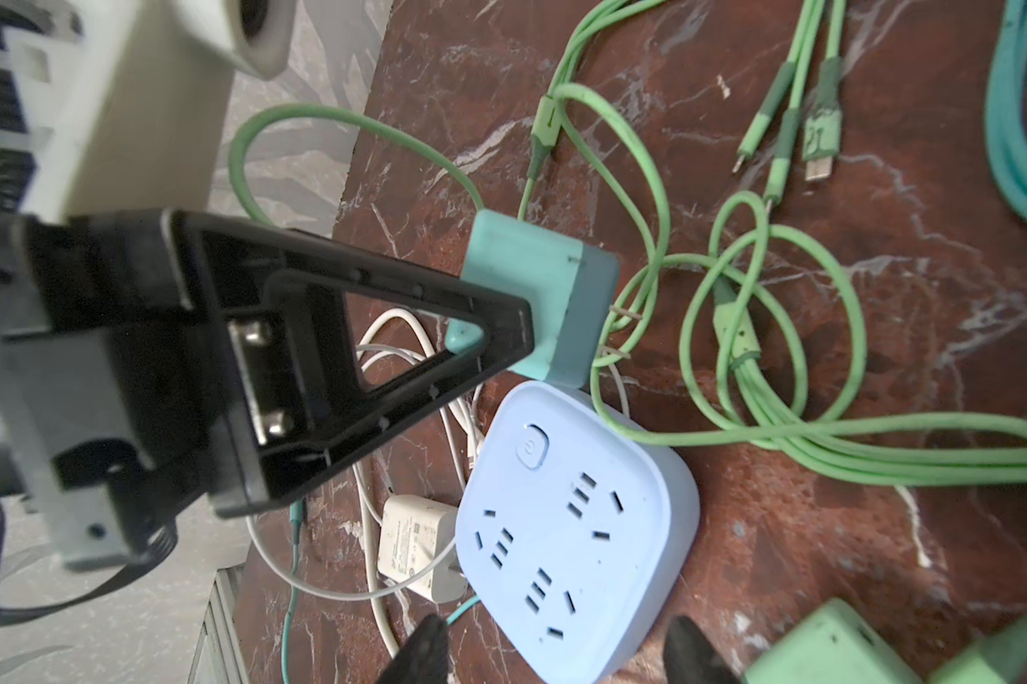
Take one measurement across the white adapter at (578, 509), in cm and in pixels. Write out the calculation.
Physical size ≈ 9.3 cm
Opposite edges: (511, 641), (617, 435)
Apparent size = √((617 - 511)² + (641 - 435)²) = 232 px
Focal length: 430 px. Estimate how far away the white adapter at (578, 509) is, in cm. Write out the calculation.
Distance = focal length × physical size / apparent size = 430 × 9.3 / 232 = 17.2 cm
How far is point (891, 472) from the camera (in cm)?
12.9
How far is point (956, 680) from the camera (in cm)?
10.7
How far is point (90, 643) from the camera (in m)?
0.503
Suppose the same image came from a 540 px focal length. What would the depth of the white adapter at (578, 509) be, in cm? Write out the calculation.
Distance = focal length × physical size / apparent size = 540 × 9.3 / 232 = 21.6 cm
